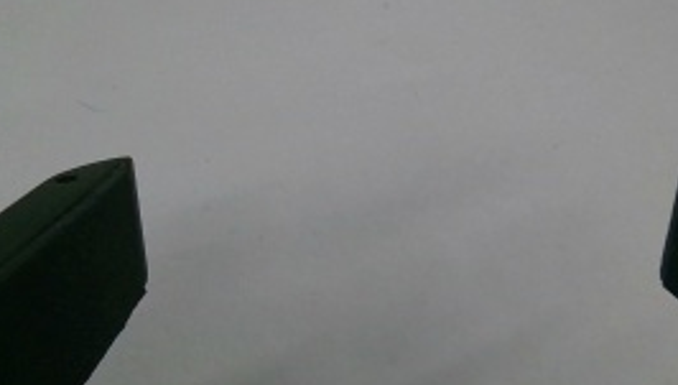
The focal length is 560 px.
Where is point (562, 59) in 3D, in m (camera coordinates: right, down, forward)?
(0.082, -0.048, 0.196)

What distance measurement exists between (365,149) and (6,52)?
4.36 inches

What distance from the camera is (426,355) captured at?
0.434 ft

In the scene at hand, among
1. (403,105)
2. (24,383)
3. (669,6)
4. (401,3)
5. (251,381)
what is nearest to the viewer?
(24,383)

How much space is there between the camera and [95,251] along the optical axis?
3.08 inches

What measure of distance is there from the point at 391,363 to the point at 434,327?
0.047 feet

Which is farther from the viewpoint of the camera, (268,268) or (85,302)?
(268,268)

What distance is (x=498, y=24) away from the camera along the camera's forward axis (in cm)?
20.3

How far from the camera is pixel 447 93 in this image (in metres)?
0.180

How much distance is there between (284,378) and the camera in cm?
12.6

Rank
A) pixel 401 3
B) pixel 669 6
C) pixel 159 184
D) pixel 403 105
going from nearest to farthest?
1. pixel 159 184
2. pixel 403 105
3. pixel 401 3
4. pixel 669 6

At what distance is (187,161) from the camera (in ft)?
0.505

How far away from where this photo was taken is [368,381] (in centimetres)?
12.7

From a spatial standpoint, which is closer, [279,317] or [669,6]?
[279,317]

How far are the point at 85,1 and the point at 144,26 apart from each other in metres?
0.022

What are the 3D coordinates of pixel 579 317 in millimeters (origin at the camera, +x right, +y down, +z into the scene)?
(63, 33, 142)

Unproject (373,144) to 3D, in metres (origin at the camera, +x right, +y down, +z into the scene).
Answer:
(0.011, -0.015, 0.165)

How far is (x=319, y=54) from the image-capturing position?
18.3cm

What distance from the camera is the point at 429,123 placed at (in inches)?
6.77

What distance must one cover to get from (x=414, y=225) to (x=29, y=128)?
0.108m

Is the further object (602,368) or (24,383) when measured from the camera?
(602,368)

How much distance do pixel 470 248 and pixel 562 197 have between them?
3.6 cm
